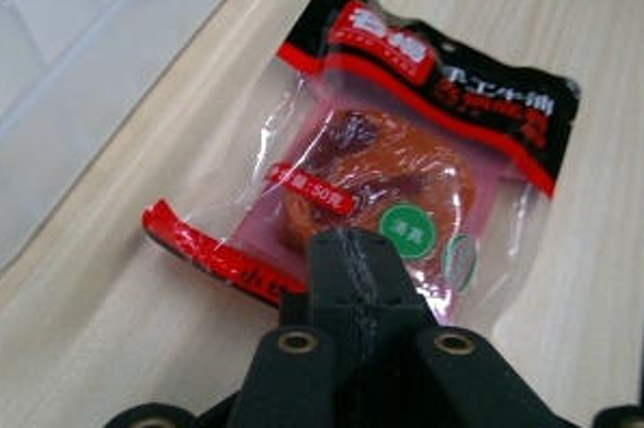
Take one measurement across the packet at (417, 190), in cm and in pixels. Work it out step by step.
Physical size ~ 11.4 cm
Endpoints: (246, 114), (530, 241)
Size in pixels = sqrt((530 - 246)**2 + (241 - 114)**2) = 311 px
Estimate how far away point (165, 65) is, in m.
0.17
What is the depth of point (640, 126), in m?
0.20
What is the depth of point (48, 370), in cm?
13.2
